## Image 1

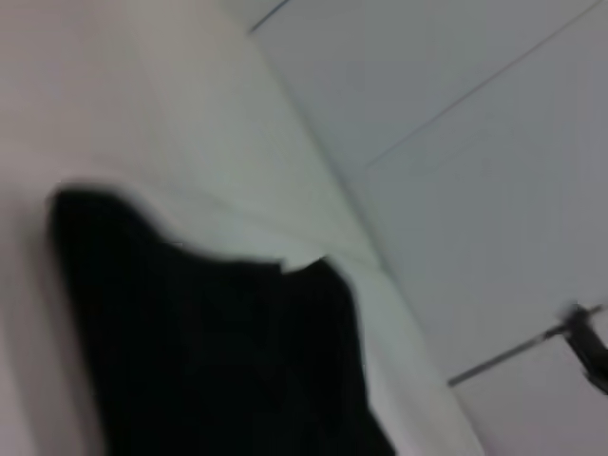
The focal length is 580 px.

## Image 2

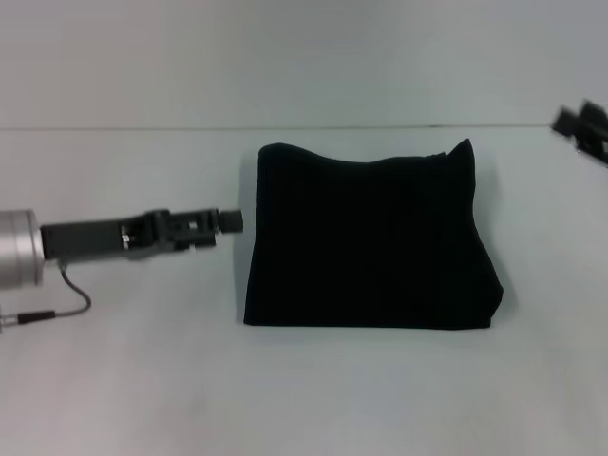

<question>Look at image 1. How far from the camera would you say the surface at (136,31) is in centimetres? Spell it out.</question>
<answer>sixty-four centimetres</answer>
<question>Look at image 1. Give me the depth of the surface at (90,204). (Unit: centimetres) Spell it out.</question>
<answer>thirty-four centimetres</answer>
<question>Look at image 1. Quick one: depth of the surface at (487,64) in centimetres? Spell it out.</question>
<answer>ninety-two centimetres</answer>
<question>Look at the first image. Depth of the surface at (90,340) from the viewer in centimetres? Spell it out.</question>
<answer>thirty centimetres</answer>
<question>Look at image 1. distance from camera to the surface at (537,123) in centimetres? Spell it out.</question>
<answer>eighty-six centimetres</answer>
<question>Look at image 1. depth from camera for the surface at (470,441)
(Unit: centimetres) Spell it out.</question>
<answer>seventy-eight centimetres</answer>
